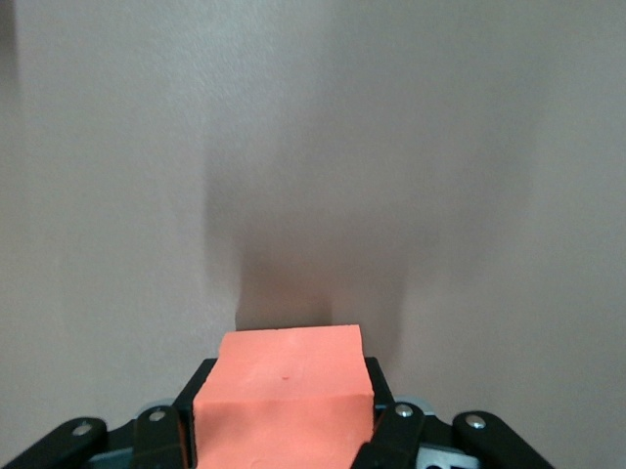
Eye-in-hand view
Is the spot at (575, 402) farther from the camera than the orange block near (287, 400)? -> yes
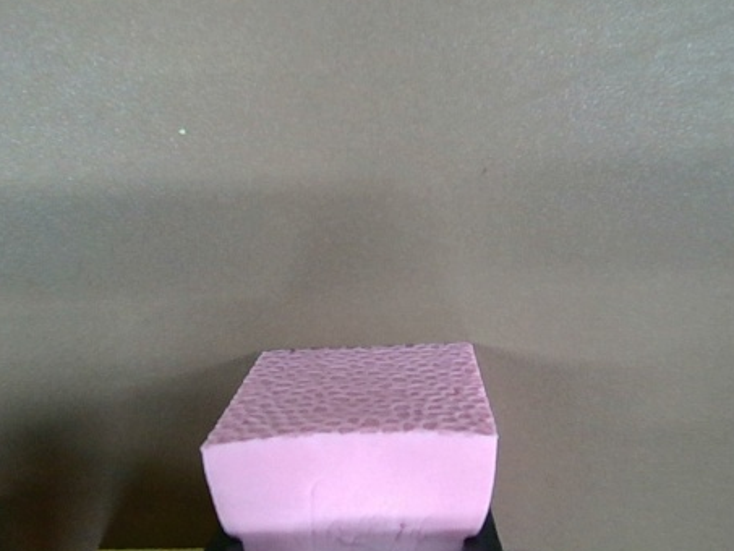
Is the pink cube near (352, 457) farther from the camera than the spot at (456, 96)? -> no
